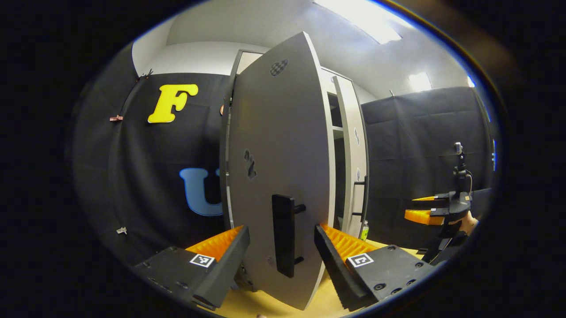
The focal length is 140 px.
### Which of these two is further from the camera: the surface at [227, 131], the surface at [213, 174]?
surface at [213, 174]

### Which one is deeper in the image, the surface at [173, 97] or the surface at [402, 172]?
surface at [402, 172]

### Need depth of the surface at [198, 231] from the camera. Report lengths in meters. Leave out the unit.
0.622

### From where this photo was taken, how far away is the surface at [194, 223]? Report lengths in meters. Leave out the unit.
0.617

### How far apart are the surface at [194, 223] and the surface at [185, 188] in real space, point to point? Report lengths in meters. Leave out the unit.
0.236

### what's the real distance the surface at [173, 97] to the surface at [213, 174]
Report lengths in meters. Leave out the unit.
0.589

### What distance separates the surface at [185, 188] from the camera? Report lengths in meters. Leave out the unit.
0.620

